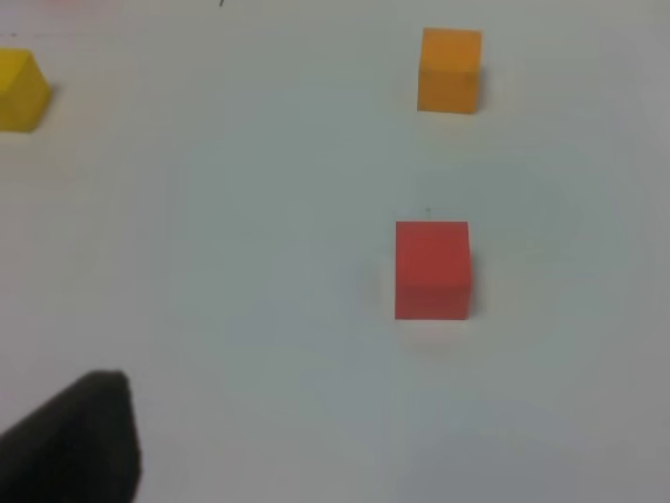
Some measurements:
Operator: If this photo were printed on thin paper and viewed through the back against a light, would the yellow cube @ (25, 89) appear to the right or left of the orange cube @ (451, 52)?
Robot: Right.
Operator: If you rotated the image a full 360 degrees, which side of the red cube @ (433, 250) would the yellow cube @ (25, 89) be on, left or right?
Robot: Left.
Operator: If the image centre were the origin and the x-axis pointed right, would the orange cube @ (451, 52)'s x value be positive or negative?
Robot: Positive.
